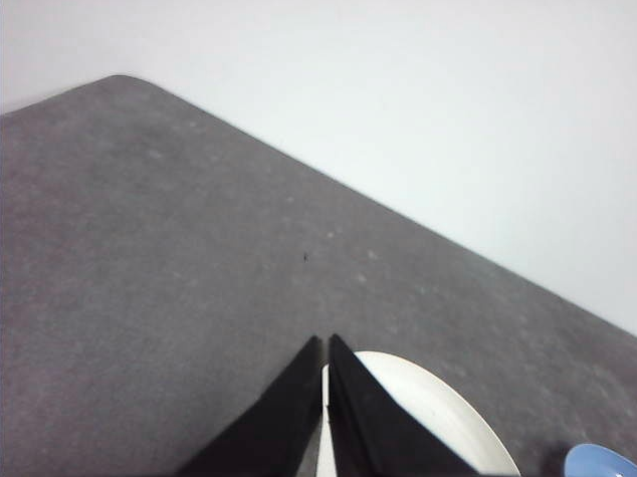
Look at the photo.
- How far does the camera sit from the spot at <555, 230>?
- About 79.1cm from the camera.
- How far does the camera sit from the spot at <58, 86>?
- About 71.1cm from the camera.
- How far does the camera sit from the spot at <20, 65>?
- About 69.6cm from the camera.
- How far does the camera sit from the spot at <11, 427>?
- About 24.7cm from the camera.
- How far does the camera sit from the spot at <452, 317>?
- About 59.0cm from the camera.
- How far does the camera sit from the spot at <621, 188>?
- About 74.4cm from the camera.
